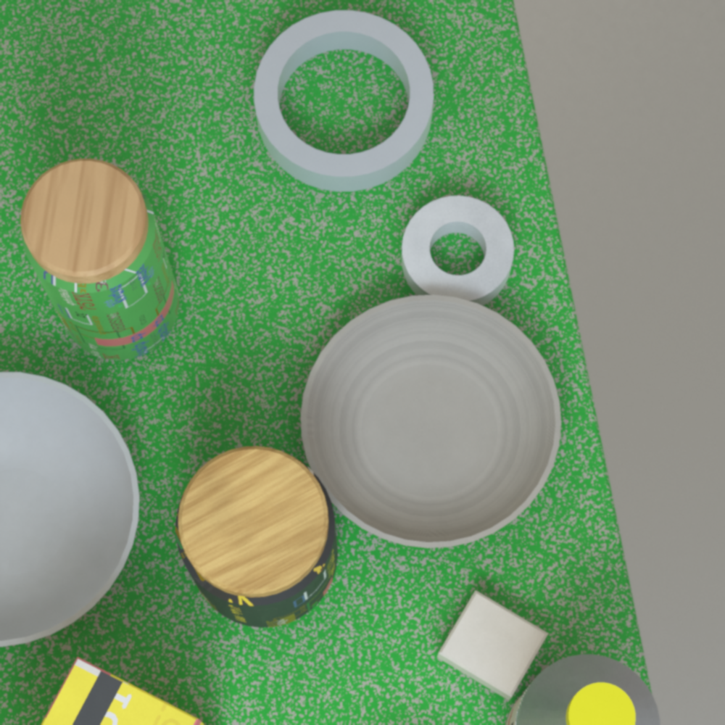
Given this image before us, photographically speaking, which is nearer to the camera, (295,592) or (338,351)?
(295,592)

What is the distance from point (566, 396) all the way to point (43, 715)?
1.098 feet

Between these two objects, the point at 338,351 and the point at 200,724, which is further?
the point at 338,351

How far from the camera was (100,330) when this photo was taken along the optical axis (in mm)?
1010

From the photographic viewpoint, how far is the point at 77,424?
103.8 centimetres

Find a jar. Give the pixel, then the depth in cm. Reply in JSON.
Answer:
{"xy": [258, 536], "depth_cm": 93.7}

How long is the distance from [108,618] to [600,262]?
862mm

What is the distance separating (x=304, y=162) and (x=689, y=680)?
786 mm

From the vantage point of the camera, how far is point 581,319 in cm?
176.8

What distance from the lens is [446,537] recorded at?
1.02m

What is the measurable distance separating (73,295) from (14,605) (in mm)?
185

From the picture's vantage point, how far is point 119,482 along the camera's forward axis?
102.8 cm

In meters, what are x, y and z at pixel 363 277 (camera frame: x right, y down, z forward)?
(0.001, -0.049, 1.086)

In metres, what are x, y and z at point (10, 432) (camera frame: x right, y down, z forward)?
(-0.194, 0.039, 1.051)

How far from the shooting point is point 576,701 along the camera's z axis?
85.7 cm

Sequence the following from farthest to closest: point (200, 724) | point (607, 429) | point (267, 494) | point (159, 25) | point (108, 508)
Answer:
point (607, 429)
point (159, 25)
point (108, 508)
point (267, 494)
point (200, 724)

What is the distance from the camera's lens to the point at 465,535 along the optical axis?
1.02 meters

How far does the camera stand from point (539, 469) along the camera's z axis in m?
1.03
